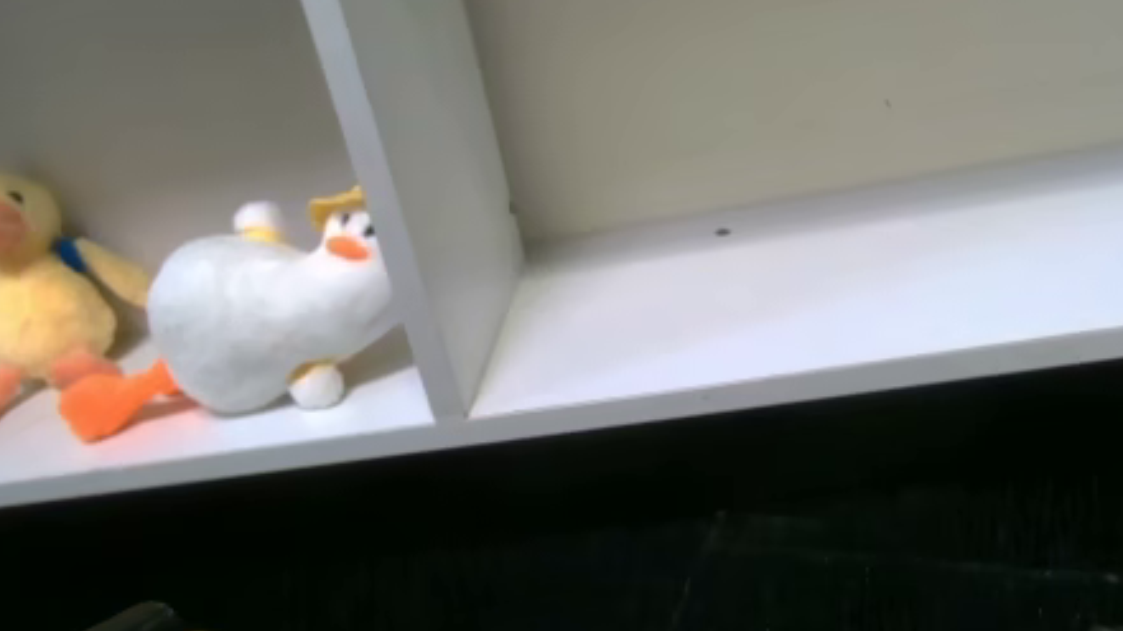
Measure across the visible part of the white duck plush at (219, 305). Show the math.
True size ≈ 7.5 cm
Edges: (209, 238), (235, 412)
Size in the image = √((235 - 209)² + (412 - 238)²) = 176 px
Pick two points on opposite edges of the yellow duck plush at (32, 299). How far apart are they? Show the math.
True size ≈ 11.2 cm
Edges: (9, 405), (55, 199)
Size in the image = √((55 - 9)² + (405 - 199)²) = 211 px
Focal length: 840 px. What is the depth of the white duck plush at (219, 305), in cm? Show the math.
Distance from the camera = focal length · true size / size in the image = 840 · 7.5 / 176 = 35.8 cm
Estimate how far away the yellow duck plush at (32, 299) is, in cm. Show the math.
Distance from the camera = focal length · true size / size in the image = 840 · 11.2 / 211 = 44.6 cm
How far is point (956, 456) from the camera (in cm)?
38.2
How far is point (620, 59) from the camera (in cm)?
45.1
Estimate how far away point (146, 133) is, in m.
0.450
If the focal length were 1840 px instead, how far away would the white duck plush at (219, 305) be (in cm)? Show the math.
Distance from the camera = focal length · true size / size in the image = 1840 · 7.5 / 176 = 78.4 cm
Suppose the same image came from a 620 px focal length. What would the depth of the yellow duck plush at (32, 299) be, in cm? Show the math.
Distance from the camera = focal length · true size / size in the image = 620 · 11.2 / 211 = 32.9 cm
